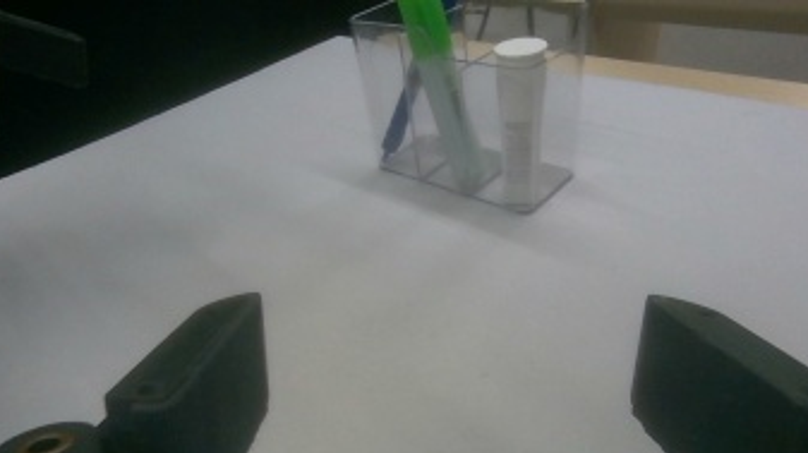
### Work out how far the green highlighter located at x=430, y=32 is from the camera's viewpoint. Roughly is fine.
Close to 28 cm.

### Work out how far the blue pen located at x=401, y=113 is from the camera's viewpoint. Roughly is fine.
Close to 33 cm.

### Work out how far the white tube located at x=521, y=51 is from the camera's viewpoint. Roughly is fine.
Close to 26 cm.

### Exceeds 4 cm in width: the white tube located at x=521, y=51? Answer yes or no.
No.

